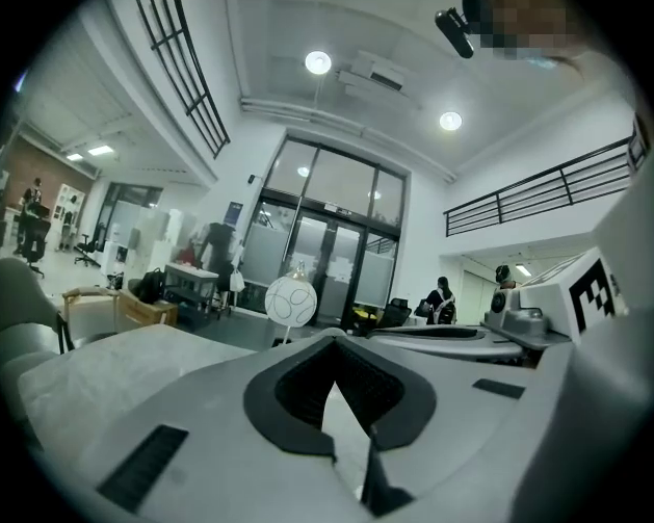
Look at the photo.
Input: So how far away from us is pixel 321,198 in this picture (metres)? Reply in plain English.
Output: Its depth is about 3.36 m.
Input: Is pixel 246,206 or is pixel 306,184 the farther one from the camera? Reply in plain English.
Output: I'd go with pixel 306,184.
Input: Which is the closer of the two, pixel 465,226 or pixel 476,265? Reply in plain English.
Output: Pixel 465,226 sits closer.
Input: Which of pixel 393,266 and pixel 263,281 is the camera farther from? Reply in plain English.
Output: I'd go with pixel 393,266.
